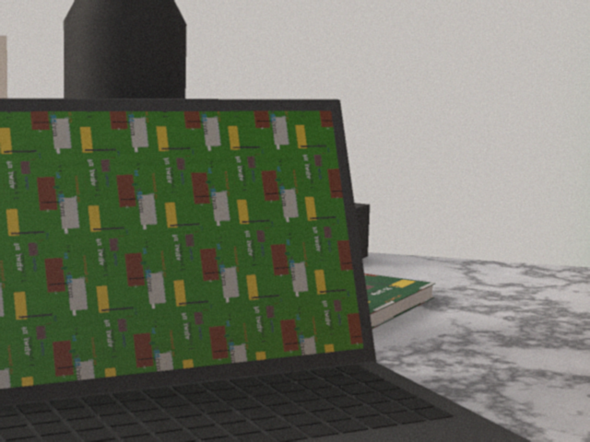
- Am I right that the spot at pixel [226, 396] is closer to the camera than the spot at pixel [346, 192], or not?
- Yes
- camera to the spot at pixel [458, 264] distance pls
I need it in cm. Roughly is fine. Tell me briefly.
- 117 cm, roughly.
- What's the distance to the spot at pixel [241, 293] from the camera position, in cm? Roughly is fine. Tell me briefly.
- Maybe 73 cm.
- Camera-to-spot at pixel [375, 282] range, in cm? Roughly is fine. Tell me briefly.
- I'd estimate 101 cm.
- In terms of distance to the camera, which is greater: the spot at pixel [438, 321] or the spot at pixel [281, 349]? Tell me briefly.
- Probably the spot at pixel [438, 321].
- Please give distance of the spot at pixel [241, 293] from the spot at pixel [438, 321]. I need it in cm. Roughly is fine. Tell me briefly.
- Close to 25 cm.
